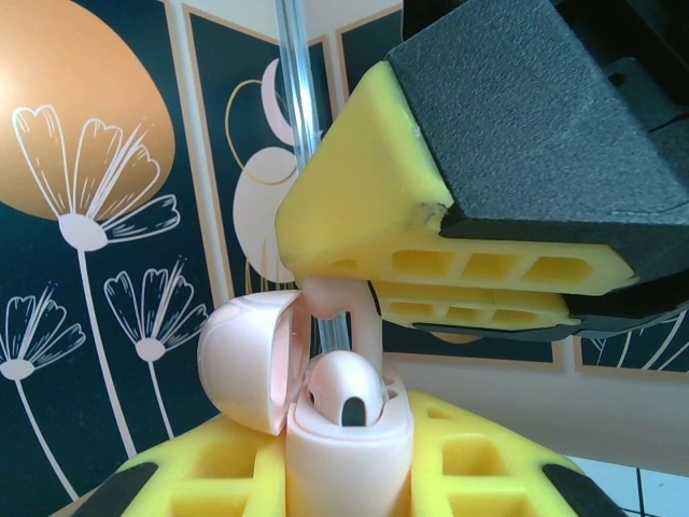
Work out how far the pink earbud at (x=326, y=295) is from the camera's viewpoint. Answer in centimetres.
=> 9 centimetres
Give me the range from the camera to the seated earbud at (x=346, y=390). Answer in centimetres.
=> 7 centimetres
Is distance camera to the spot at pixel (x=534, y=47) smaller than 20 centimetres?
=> Yes
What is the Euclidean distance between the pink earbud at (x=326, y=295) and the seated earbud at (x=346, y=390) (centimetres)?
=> 2 centimetres
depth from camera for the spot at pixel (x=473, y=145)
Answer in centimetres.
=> 6 centimetres
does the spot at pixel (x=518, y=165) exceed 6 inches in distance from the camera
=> No
